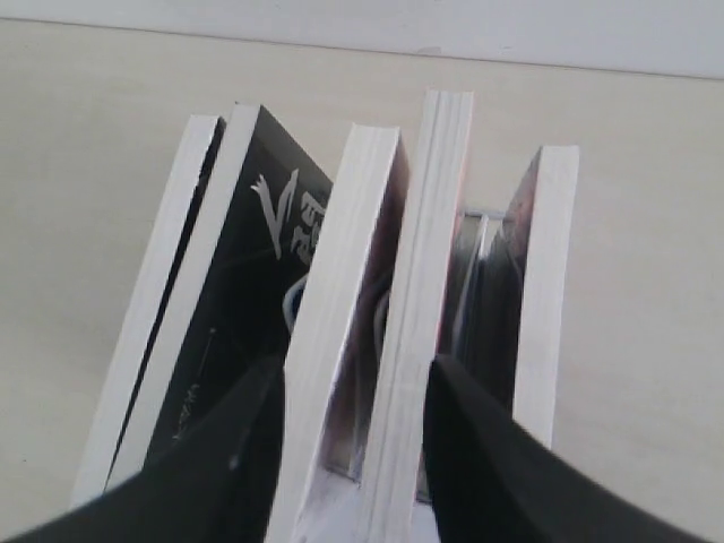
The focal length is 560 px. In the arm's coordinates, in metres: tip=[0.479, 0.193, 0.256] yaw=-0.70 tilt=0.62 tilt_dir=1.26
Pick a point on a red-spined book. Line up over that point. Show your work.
Red-spined book: pixel (436, 249)
Where the gripper would land: (398, 388)
Gap right in the image ~ 0.011 m
Gap up in the image ~ 0.042 m
Image right, in the arm's axes = (cos(yaw), sin(yaw)) = (cos(-0.70), sin(-0.70)) = (0.765, -0.644)
Image up, in the arm's axes = (-sin(yaw), cos(yaw)) = (0.644, 0.765)
Move = gap right * image right + gap up * image up = 0.011 * (0.765, -0.644) + 0.042 * (0.644, 0.765) = (0.035, 0.025) m
Target = tip + move = (0.479, 0.193) + (0.035, 0.025) = (0.514, 0.218) m
Length of the move = sqrt(0.035**2 + 0.025**2) = 0.043 m
Lined up already (within 0.02 m)? 0.043 >= 0.02, so no
